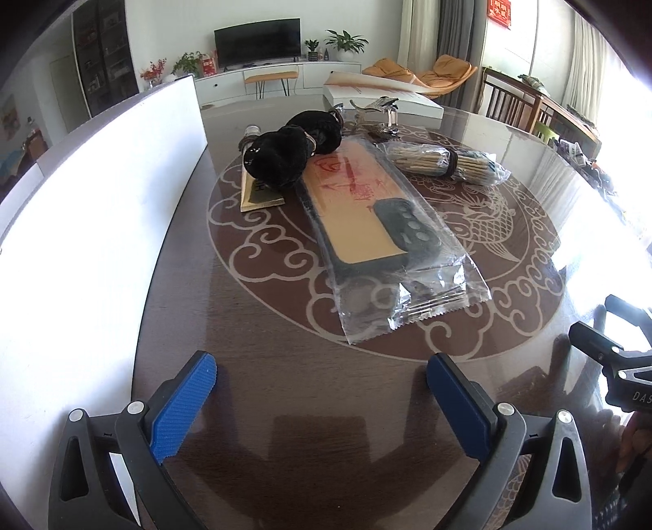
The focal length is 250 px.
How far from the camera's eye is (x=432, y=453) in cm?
8.8

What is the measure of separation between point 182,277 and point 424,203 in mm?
176

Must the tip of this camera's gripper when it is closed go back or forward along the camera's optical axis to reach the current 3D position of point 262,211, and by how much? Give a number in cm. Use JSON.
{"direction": "forward", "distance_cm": 5.1}

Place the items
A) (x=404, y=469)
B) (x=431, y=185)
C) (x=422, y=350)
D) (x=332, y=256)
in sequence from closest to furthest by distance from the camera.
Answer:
(x=404, y=469), (x=422, y=350), (x=332, y=256), (x=431, y=185)

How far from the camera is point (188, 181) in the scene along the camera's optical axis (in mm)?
216

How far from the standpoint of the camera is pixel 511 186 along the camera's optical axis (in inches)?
8.96

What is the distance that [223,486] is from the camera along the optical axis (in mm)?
80

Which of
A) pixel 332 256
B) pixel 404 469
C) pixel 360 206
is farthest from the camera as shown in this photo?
pixel 360 206

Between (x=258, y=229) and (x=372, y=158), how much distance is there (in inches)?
4.93

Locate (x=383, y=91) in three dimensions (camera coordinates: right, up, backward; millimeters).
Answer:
(123, 365, -365)

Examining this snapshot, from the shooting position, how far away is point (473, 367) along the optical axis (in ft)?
0.368

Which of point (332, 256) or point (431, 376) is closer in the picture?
point (431, 376)

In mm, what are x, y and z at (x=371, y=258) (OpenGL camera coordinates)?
(30, 14, -140)

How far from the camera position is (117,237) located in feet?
0.349

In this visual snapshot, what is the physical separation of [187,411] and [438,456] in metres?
0.112

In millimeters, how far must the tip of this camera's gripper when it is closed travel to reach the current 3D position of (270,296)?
39

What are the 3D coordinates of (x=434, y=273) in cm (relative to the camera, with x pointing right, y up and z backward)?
(6.8, 0.5, -13.7)

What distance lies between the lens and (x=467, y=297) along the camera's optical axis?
0.135m

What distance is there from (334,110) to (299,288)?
24.4cm

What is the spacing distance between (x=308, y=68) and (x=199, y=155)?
102.77 inches

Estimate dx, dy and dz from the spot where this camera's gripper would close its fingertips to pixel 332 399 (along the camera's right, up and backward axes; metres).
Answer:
(0.006, -0.019, 0.024)

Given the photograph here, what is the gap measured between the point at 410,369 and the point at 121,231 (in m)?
0.175

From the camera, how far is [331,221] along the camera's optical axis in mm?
157

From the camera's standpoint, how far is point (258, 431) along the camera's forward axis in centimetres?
9.7

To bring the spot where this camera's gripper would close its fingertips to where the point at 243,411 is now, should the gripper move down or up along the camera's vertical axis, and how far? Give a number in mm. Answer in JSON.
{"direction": "down", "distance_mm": 25}

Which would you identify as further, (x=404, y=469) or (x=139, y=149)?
(x=139, y=149)

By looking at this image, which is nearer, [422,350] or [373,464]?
[373,464]
